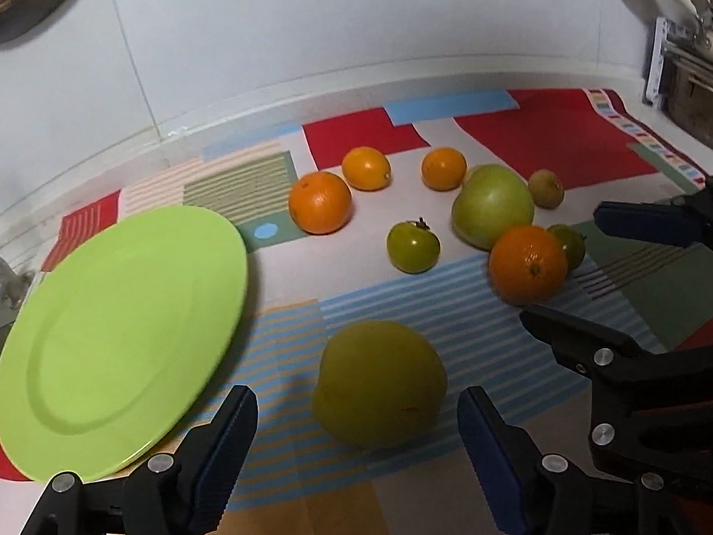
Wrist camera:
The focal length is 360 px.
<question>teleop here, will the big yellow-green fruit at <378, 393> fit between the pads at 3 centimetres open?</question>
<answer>Nope.</answer>
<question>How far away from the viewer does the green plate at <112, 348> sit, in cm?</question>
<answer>18.9</answer>
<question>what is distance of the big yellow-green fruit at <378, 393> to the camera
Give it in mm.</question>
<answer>115</answer>
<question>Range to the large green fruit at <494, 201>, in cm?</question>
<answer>17.8</answer>
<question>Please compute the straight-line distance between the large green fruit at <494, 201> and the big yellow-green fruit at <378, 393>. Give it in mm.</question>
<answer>123</answer>
